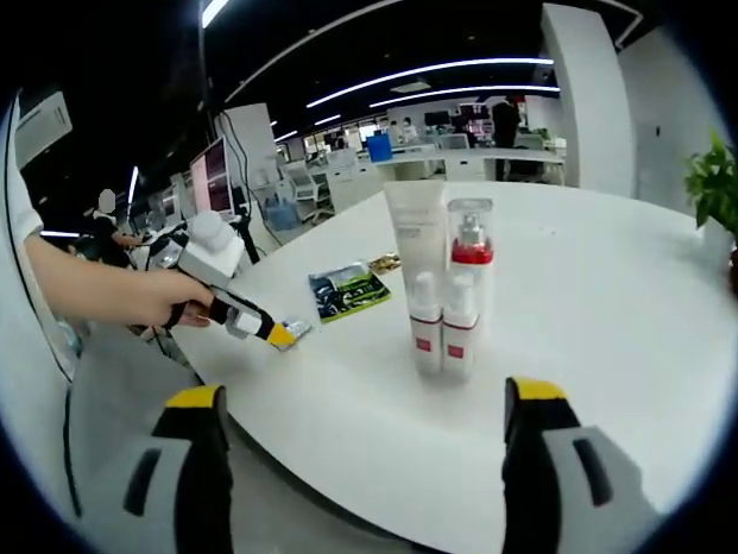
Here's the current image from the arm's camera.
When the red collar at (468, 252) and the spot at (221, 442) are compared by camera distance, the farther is the red collar at (468, 252).
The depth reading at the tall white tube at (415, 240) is twenty-two centimetres.
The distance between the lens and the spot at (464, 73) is three hundred fifty-nine centimetres.
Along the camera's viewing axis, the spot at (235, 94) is two hundred ninety-two centimetres out.
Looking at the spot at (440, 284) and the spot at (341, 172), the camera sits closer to the spot at (440, 284).
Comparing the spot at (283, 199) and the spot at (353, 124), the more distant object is the spot at (353, 124).
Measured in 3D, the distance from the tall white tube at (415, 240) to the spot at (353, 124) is five hundred fifty-six centimetres.
